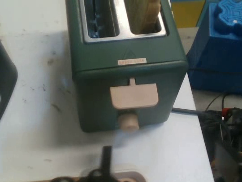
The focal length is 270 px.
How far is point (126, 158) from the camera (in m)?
0.397
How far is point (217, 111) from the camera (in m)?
0.902
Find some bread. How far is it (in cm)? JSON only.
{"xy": [143, 13], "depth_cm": 31.9}
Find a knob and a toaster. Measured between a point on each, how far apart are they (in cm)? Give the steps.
Knob: pixel (128, 121), depth ≈ 35.3 cm
Toaster: pixel (105, 85), depth ≈ 29.7 cm
Gap in the image plane ≈ 5.0 cm
Depth gap = 35.3 - 29.7 = 5.6 cm
Total distance = √(gap in the image plane² + depth gap²) = √(5.0² + 5.6²) = 7.5 cm
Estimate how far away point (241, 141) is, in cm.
70.7
